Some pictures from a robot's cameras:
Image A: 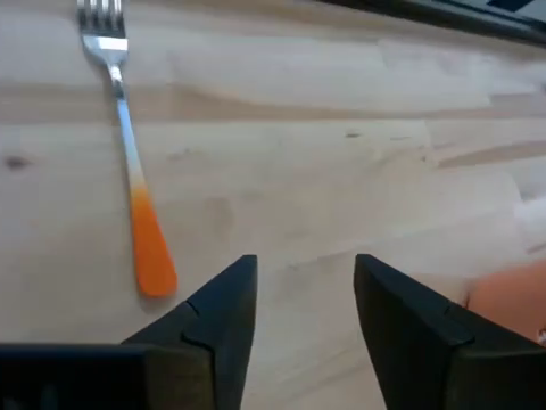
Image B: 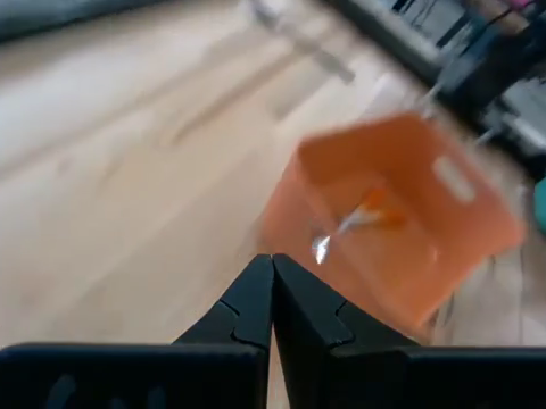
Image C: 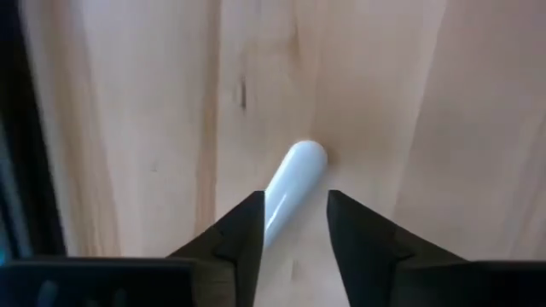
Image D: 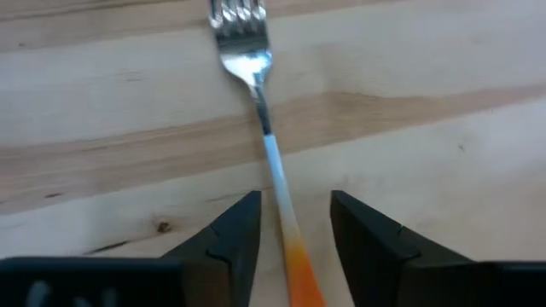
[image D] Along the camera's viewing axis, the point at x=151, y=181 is 105 millimeters out.
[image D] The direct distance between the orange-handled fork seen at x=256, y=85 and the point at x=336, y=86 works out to 35 millimeters.
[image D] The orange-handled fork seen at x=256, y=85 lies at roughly 112 millimeters from the camera.
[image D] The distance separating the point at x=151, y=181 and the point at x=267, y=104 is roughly 55 millimeters.
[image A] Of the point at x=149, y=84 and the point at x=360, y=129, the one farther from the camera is the point at x=360, y=129.
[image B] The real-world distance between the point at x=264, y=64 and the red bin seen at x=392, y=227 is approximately 230 millimeters.
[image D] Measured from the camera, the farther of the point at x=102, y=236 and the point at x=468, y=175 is the point at x=468, y=175.
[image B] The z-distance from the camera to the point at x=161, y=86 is 323 millimeters.
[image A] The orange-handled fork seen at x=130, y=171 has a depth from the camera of 176 millimeters.
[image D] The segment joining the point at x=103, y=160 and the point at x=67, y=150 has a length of 13 millimeters.
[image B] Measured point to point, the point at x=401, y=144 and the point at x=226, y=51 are 209 millimeters apart.
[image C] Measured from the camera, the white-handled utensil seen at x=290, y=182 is 120 millimeters away.
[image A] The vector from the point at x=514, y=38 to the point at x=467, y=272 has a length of 317 millimeters.
